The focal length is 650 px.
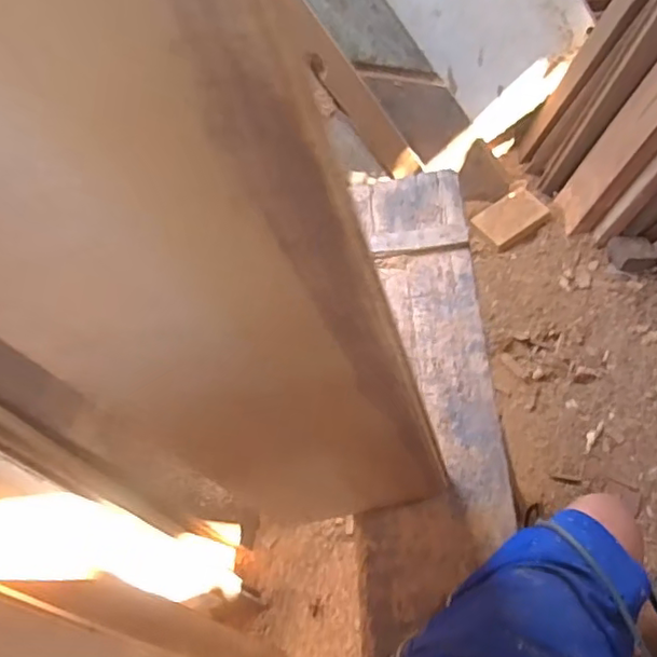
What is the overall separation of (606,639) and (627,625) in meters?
0.024

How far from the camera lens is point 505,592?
0.558m

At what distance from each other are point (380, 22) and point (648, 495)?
3.605ft

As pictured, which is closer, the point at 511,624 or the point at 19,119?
the point at 19,119

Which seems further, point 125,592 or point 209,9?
point 125,592

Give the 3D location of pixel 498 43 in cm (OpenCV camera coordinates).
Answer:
(40.2, -65.1, 148.3)

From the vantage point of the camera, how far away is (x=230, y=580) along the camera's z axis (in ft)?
3.660

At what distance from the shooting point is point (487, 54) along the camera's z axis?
1.504 meters

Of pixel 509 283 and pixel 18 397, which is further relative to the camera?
pixel 509 283

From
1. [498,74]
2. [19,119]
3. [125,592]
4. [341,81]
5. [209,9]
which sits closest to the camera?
[209,9]

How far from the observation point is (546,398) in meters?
1.333

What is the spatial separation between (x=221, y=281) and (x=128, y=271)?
0.044 m

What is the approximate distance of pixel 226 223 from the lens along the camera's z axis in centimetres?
32.9

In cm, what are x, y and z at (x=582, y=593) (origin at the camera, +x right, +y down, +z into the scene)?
(23.4, 24.6, 55.0)

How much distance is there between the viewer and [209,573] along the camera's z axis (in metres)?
1.106

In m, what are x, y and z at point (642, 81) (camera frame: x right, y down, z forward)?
(0.661, -0.517, 1.288)

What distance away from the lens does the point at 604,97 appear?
1.365 metres

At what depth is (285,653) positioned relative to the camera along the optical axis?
1.079 m

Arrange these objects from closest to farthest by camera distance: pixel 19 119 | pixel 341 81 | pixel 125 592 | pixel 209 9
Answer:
pixel 209 9 < pixel 19 119 < pixel 125 592 < pixel 341 81

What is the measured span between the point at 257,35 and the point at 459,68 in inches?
55.64

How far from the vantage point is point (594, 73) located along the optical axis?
1396mm

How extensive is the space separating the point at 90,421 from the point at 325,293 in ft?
2.189

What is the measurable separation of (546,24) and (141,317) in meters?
1.393
